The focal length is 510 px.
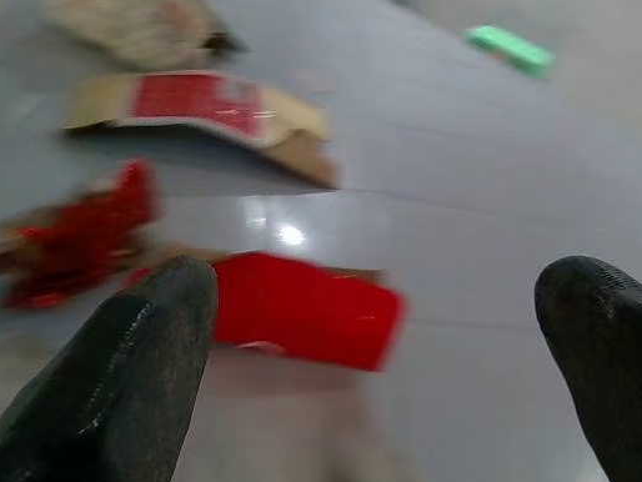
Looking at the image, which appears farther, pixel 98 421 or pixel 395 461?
pixel 395 461

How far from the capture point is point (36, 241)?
0.187 meters

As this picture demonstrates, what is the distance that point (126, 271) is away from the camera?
21.9 cm

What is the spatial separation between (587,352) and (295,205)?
0.767 ft

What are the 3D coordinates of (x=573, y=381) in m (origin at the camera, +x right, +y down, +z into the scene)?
(0.045, 0.025, 0.089)

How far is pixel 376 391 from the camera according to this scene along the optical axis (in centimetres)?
21.3

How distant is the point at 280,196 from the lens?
0.307m

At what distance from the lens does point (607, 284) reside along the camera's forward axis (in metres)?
0.083

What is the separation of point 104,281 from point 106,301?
145mm

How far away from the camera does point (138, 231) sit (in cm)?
23.5

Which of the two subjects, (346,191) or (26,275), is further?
(346,191)

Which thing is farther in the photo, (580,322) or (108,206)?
(108,206)

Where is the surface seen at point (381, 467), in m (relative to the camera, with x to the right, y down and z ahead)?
(0.022, 0.085, 0.189)

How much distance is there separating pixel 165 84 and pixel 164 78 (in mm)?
11

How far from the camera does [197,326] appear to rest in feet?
0.286

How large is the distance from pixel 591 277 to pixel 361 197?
0.838ft

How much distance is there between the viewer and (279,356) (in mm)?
207

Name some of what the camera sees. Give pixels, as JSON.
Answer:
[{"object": "flat red wrapper", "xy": [306, 309]}]
